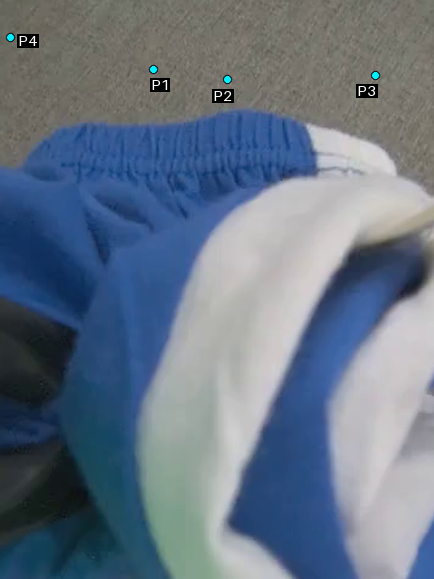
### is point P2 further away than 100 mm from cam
Yep

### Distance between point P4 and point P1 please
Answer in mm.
56 mm

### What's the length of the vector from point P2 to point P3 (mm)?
56 mm

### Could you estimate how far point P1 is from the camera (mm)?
238 mm

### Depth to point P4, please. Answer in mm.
247 mm

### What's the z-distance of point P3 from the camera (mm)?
245 mm

